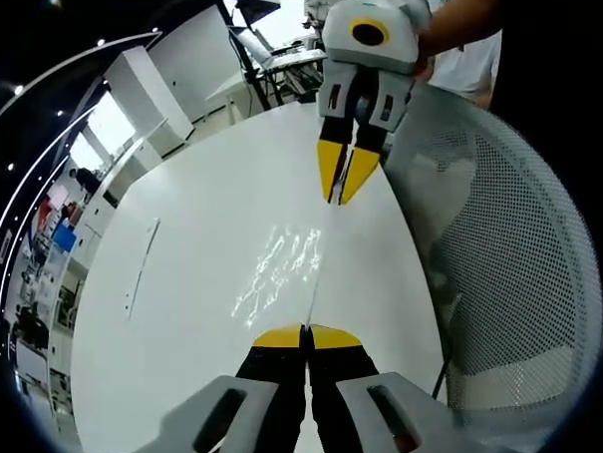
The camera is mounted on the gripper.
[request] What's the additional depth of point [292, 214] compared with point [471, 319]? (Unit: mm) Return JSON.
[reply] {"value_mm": 193}
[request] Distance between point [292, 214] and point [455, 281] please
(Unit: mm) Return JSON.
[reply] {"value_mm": 265}
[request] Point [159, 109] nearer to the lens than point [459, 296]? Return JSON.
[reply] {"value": false}
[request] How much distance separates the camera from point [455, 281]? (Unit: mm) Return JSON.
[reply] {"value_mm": 195}
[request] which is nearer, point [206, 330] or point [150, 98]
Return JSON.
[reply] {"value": "point [206, 330]"}
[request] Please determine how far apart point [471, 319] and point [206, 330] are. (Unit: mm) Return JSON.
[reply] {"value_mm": 351}
